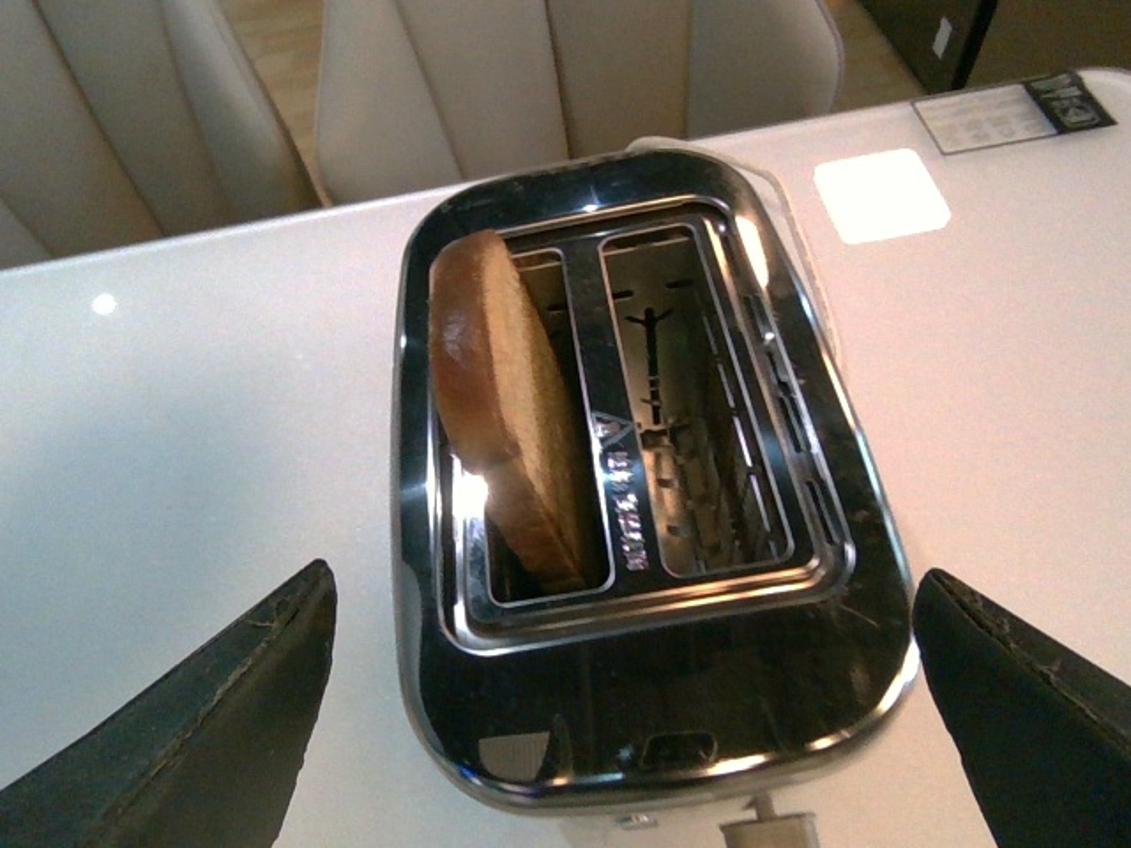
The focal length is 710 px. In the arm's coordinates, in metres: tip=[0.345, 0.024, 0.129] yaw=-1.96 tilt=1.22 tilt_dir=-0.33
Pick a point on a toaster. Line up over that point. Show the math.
Toaster: at (736, 652)
Where the gripper would land: (655, 769)
Offset right in the picture ~ 0.024 m
Offset up in the picture ~ 0.027 m
Picture right, in the arm's axes = (cos(yaw), sin(yaw)) = (cos(-1.96), sin(-1.96)) = (-0.379, -0.925)
Picture up, in the arm's axes = (-sin(yaw), cos(yaw)) = (0.925, -0.379)
Move = offset right * picture right + offset up * picture up = 0.024 * (-0.379, -0.925) + 0.027 * (0.925, -0.379) = (0.016, -0.032) m
New position = tip + move = (0.345, 0.024) + (0.016, -0.032) = (0.361, -0.008) m
Length of the move = sqrt(0.016**2 + (-0.032)**2) = 0.036 m
Lined up before the move (within 0.02 m)? 0.036 >= 0.02, so no
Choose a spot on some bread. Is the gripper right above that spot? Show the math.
Bread: at (508, 416)
Where the gripper would land: (655, 769)
Offset right in the picture ~ -0.035 m
Offset up in the picture ~ 0.087 m
Picture right, in the arm's axes = (cos(yaw), sin(yaw)) = (cos(-1.96), sin(-1.96)) = (-0.379, -0.925)
Picture up, in the arm's axes = (-sin(yaw), cos(yaw)) = (0.925, -0.379)
Move = offset right * picture right + offset up * picture up = -0.035 * (-0.379, -0.925) + 0.087 * (0.925, -0.379) = (0.094, -0.001) m
New position = tip + move = (0.345, 0.024) + (0.094, -0.001) = (0.439, 0.023) m
Length of the move = sqrt(0.094**2 + (-0.001)**2) = 0.094 m
Lined up (within 0.02 m)? 0.094 >= 0.02, so no
